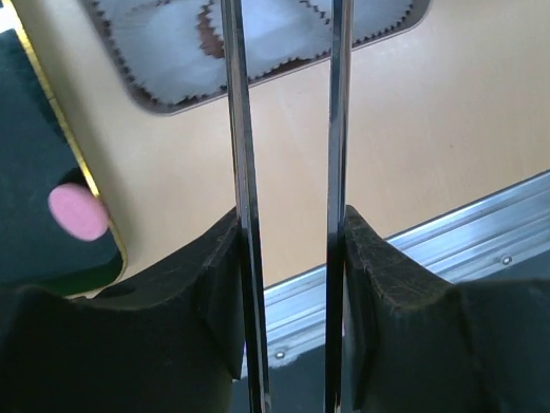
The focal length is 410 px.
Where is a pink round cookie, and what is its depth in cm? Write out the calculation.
Position in the image: (78, 211)
Opposite edges: (55, 189), (101, 235)
Size in pixels = √((101 - 55)² + (235 - 189)²) = 65 px
Actual size ≈ 4.4 cm
Distance from the camera = focal length × actual size / size in pixels = 410 × 4.4 / 65 = 27.8 cm
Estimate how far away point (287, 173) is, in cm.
32.5
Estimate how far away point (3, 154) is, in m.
0.28
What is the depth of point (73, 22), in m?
0.25
